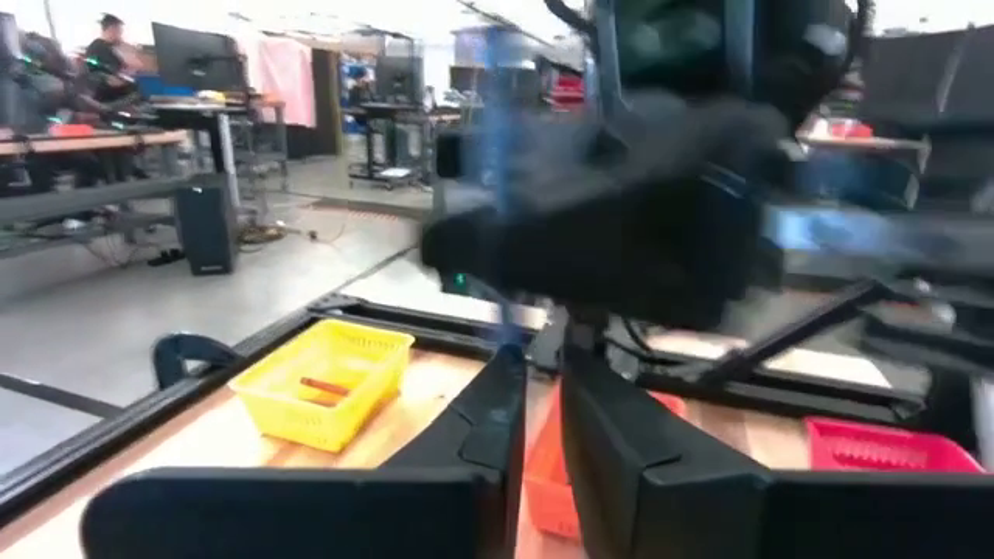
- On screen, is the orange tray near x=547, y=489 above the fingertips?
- No
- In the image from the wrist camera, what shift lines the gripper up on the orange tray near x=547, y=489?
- Right by 0.9in; down by 8.1in
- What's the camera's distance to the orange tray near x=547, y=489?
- Roughly 14.1in
